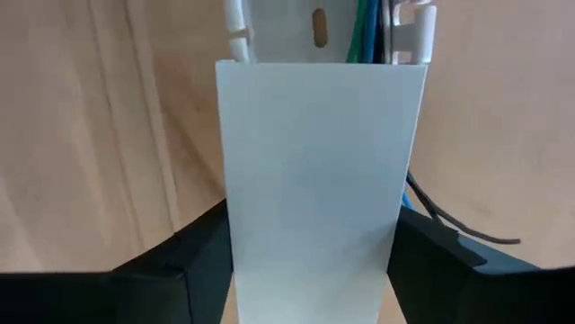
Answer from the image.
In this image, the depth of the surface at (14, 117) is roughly 0.119 m.
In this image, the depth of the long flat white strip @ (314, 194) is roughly 0.080 m.
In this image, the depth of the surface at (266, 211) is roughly 0.083 m.
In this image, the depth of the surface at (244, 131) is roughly 0.073 m.
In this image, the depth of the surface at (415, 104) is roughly 0.069 m.
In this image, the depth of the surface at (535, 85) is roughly 0.104 m.
